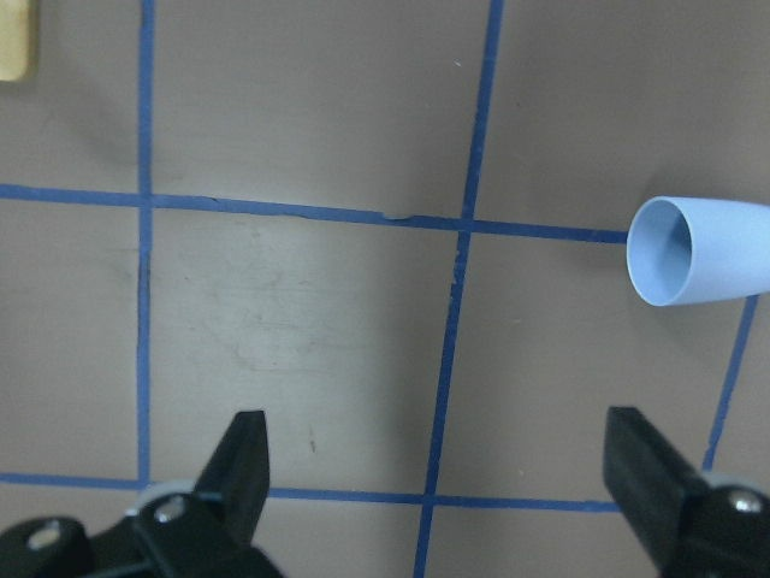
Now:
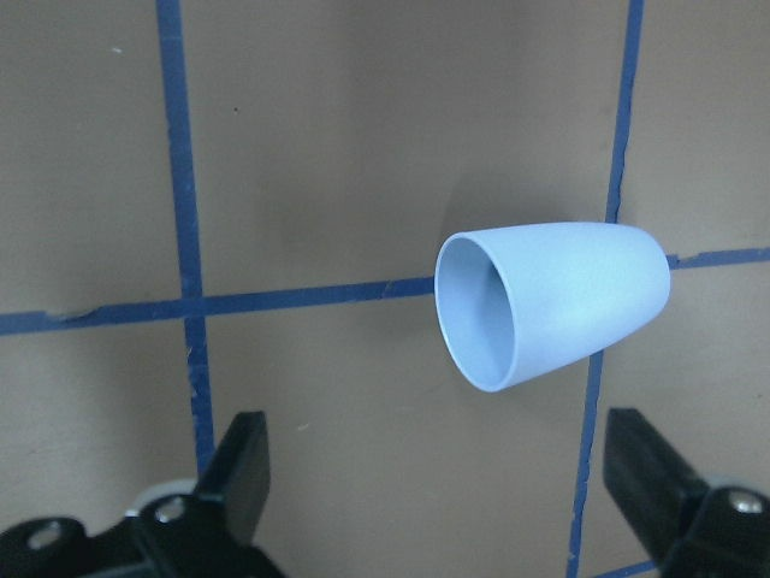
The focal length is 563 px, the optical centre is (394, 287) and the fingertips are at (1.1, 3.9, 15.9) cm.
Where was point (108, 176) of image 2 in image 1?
[436, 137]
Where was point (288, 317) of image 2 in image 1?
[523, 242]
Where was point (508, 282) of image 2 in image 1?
[693, 232]
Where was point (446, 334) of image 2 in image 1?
[631, 268]
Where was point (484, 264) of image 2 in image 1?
[673, 220]
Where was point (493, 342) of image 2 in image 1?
[668, 275]
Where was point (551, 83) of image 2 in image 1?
[738, 103]
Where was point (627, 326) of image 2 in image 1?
out of view
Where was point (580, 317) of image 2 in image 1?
[747, 266]
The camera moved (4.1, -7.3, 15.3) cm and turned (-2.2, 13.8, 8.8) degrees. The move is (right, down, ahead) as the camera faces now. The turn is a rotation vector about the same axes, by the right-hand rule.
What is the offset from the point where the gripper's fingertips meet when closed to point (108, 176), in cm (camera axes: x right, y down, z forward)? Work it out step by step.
Match in image 1: (436, 137)
Lens distortion: small
Corrected for the turn = (436, 137) rotated by (2.2, -13.8, -8.8) degrees = (274, 117)
Parallax in x = 274 − 108 = 166 px
Pixels from centre = 274 − 394 = -120 px
Depth = (focal length × move right − pixels from centre × move ahead) ÷ parallax = (563 × 4.1 − (-120) × 15.3) ÷ 166 = (2308.3 − (-1836)) ÷ 166 = 4144.3 ÷ 166 = 25.0 cm
Right of the camera = (x − centre x) × depth ÷ focal length = (108 − 394) × 25.0 ÷ 563 = -12.7 cm
Down from the camera = (y − centre y) × depth ÷ focal length = (176 − 287) × 25.0 ÷ 563 = -4.9 cm
Offset = (right, down, depth) − fingertips = (-12.7, -4.9, 25.0) − (1.1, 3.9, 15.9) = (-13.8, -8.8, 9.1) cm
Between the fingers? no
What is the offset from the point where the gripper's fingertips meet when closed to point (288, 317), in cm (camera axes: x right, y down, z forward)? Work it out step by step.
Match in image 1: (523, 242)
Lens distortion: small
Corrected for the turn = (523, 242) rotated by (2.2, -13.8, -8.8) degrees = (376, 213)
Parallax in y = 213 − 317 = -104 px
Pixels from centre = 213 − 287 = -74 px
Depth = (focal length × move down − pixels from centre × move ahead) ÷ parallax = (563 × (-7.3) − (-74) × 15.3) ÷ (-104) = (-4109.9 − (-1132.2)) ÷ (-104) = -2977.7 ÷ (-104) = 28.6 cm
Right of the camera = (x − centre x) × depth ÷ focal length = (288 − 394) × 28.6 ÷ 563 = -5.4 cm
Down from the camera = (y − centre y) × depth ÷ focal length = (317 − 287) × 28.6 ÷ 563 = 1.5 cm
Offset = (right, down, depth) − fingertips = (-5.4, 1.5, 28.6) − (1.1, 3.9, 15.9) = (-6.5, -2.4, 12.7) cm
Between the fingers? no
